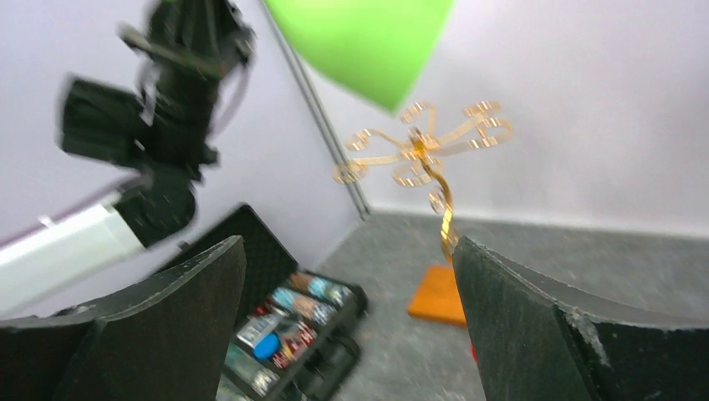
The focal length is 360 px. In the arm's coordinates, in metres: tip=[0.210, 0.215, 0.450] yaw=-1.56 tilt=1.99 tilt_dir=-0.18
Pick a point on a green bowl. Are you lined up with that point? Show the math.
Green bowl: at (368, 42)
Spot straight below the gripper: below the picture
Gap right in the picture ≈ 0.039 m
Gap up in the picture ≈ 0.082 m
Picture right, in the arm's axes = (cos(yaw), sin(yaw)) = (cos(-1.56), sin(-1.56)) = (0.011, -1.000)
Picture up, in the arm's axes = (-sin(yaw), cos(yaw)) = (1.000, 0.011)
Move = gap right × picture right + gap up × picture up = 0.039 × (0.011, -1.000) + 0.082 × (1.000, 0.011) = (0.082, -0.038) m
Target = tip + move = (0.210, 0.215) + (0.082, -0.038) = (0.292, 0.177) m
Distance to move = √(0.082² + (-0.038)²) = 0.090 m
Lined up (within 0.02 m)? 0.090 ≥ 0.02, so no
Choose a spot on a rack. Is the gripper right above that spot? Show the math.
Rack: at (422, 150)
Spot straight below the gripper: below the picture
Gap right in the picture ≈ 0.064 m
Gap up in the picture ≈ 0.348 m
Picture right, in the arm's axes = (cos(yaw), sin(yaw)) = (cos(-1.56), sin(-1.56)) = (0.011, -1.000)
Picture up, in the arm's axes = (-sin(yaw), cos(yaw)) = (1.000, 0.011)
Move = gap right × picture right + gap up × picture up = 0.064 × (0.011, -1.000) + 0.348 × (1.000, 0.011) = (0.349, -0.060) m
Target = tip + move = (0.210, 0.215) + (0.349, -0.060) = (0.559, 0.155) m
Distance to move = √(0.349² + (-0.060)²) = 0.354 m
Lined up (within 0.02 m)? 0.354 ≥ 0.02, so no
